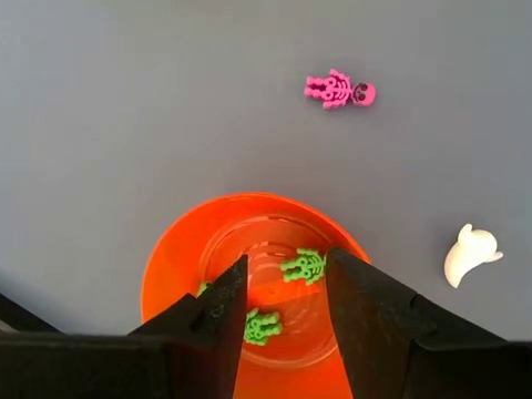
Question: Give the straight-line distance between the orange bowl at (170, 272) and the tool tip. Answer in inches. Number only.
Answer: 4

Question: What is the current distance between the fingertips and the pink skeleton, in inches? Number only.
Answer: 4

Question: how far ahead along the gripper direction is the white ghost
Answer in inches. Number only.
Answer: 2

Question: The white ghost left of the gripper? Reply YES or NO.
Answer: NO

